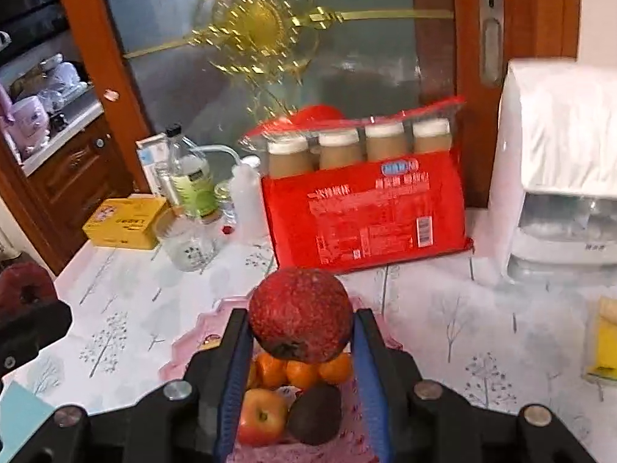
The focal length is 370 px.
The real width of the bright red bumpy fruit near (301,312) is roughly 3.2 cm.
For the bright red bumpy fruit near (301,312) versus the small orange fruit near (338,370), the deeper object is the small orange fruit.
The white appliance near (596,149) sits 29.8 cm from the camera.
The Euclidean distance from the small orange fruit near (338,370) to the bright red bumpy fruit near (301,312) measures 32.1 cm.
